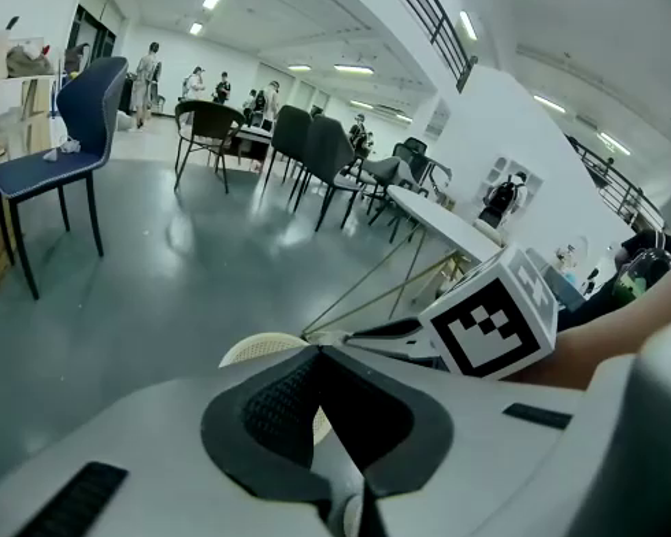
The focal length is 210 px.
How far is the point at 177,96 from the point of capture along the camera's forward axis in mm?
3668

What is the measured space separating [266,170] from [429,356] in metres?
2.870

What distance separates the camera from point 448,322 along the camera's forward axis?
0.140 metres

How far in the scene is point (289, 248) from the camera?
1.347 meters

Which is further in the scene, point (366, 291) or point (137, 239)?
point (366, 291)

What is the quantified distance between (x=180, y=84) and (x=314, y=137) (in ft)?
20.157

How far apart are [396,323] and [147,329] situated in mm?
826

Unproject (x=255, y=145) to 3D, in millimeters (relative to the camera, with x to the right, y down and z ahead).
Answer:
(-983, -1519, 2189)

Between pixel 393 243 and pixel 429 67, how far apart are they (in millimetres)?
3258

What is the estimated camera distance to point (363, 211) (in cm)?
273.6

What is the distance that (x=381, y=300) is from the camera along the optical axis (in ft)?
4.459

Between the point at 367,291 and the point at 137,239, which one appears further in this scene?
the point at 367,291

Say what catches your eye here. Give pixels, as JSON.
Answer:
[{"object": "blue chair", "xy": [88, 115]}]

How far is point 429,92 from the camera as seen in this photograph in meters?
3.093

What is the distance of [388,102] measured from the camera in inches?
176.90

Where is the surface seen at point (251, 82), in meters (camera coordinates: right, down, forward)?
(-2.321, -5.267, 4.243)

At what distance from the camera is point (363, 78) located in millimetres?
3912

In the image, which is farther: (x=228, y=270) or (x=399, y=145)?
(x=399, y=145)
